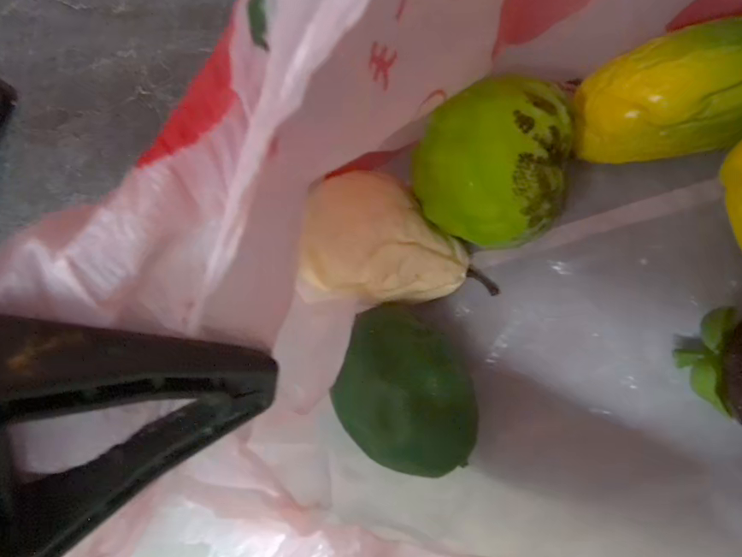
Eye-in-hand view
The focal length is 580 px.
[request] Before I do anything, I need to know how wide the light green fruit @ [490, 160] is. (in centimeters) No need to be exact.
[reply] about 7 cm
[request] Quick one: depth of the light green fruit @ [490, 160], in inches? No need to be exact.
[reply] about 10 in
